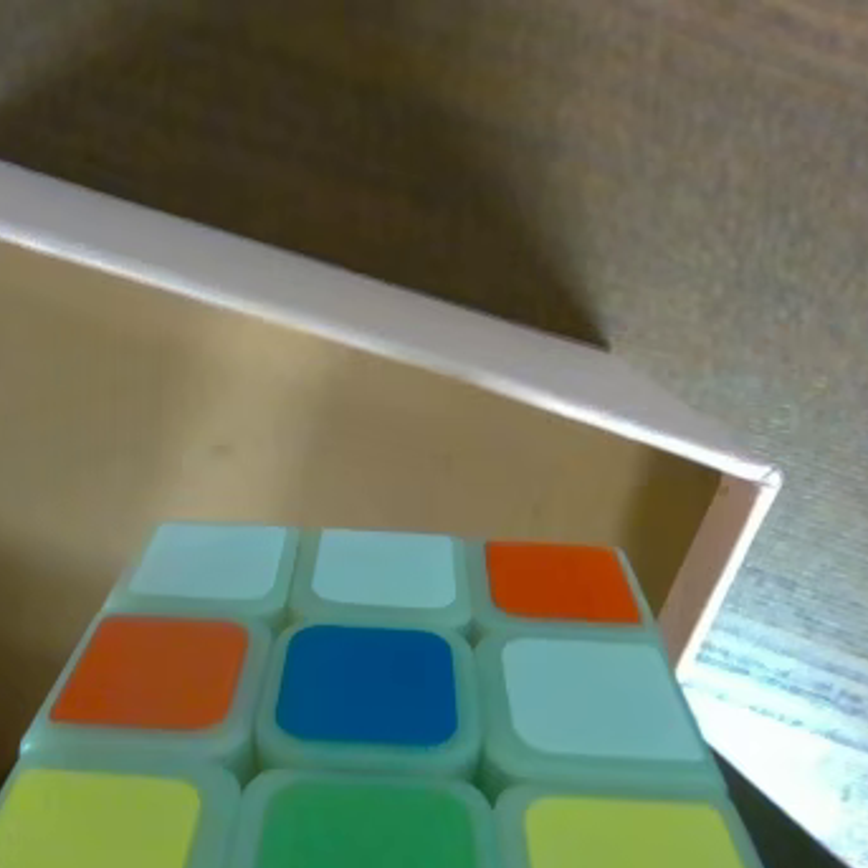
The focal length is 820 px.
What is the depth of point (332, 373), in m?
0.222
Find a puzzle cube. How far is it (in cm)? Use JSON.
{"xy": [155, 694], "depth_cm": 7.1}
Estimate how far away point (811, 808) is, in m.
0.251
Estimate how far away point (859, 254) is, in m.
0.204
